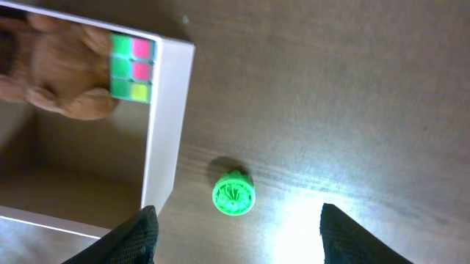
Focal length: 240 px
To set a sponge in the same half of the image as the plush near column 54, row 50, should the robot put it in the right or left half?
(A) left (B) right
A
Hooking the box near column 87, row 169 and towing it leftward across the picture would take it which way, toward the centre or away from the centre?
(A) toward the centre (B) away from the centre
B
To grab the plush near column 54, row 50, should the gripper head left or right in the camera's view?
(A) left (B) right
A
